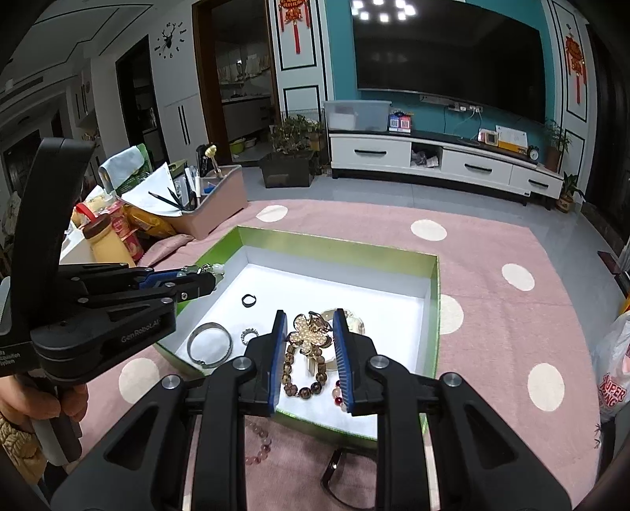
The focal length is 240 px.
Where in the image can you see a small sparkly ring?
[249,336]

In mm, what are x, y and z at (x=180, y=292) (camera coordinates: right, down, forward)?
(-87, 25, 143)

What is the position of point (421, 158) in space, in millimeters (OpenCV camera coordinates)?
(811, -715, 1569)

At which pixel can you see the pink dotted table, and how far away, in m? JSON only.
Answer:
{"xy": [492, 315], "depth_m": 0.251}

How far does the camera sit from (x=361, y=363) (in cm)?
8.2

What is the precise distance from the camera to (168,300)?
11.5 cm

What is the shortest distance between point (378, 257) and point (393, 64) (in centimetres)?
187.6

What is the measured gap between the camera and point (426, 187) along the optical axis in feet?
5.38

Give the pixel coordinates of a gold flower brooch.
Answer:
(309,338)

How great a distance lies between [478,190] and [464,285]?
1.70m

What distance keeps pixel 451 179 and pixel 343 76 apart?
1.18 metres

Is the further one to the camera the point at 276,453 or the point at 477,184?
the point at 477,184

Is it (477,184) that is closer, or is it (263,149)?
(477,184)

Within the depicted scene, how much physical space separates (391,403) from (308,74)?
2196 mm

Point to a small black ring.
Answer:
[249,300]

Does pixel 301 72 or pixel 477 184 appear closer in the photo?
pixel 477 184

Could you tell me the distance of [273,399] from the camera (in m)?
0.07

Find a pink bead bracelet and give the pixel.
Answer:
(260, 440)

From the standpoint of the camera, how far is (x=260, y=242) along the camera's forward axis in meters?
0.34

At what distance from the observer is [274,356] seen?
0.09 meters

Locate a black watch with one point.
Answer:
(335, 472)

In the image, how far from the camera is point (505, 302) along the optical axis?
26.2 cm

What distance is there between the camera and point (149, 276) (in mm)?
149
